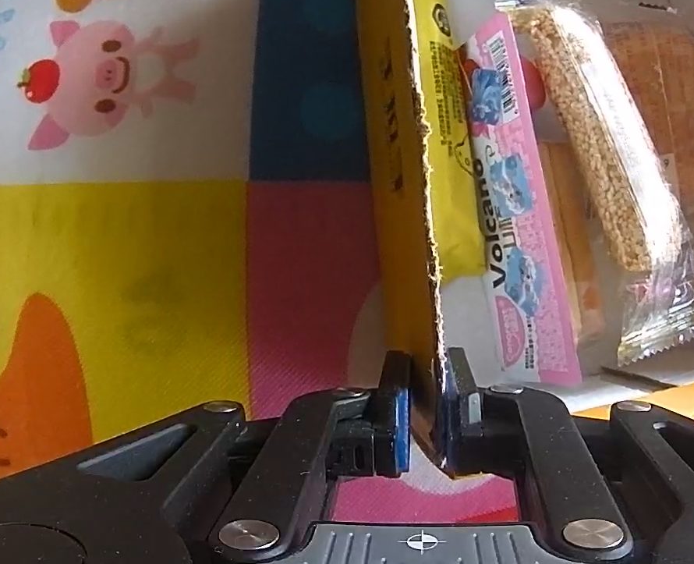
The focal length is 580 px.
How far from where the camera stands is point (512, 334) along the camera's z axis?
184 millimetres

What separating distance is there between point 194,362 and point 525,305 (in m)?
0.11

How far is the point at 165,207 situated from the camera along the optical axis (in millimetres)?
197

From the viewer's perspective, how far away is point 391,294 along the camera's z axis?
0.18 metres

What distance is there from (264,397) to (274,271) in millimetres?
43

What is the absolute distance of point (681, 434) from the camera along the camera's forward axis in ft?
0.26

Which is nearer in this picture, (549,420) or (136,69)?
(549,420)

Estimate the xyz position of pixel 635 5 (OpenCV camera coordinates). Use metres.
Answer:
(0.122, -0.118, 0.207)

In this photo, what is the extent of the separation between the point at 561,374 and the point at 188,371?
12.2 cm

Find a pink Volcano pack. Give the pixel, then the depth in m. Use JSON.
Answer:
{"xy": [519, 208], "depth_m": 0.175}

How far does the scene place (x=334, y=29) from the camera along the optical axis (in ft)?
0.67

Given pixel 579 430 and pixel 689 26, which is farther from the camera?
pixel 689 26

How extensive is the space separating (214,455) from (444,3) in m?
0.17

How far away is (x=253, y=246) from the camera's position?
199 millimetres

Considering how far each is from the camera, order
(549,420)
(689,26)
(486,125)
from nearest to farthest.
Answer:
1. (549,420)
2. (486,125)
3. (689,26)

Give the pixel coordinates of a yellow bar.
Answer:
(441, 146)

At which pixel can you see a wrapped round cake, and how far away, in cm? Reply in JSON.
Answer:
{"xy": [691, 99], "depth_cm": 18.0}

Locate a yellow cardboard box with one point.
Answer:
[394,115]

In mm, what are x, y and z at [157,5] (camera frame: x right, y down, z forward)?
(-77, -105, 200)

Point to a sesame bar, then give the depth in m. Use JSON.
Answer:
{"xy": [605, 146], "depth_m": 0.160}

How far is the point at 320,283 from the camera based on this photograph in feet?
0.66

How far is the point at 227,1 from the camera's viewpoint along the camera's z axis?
0.20 metres
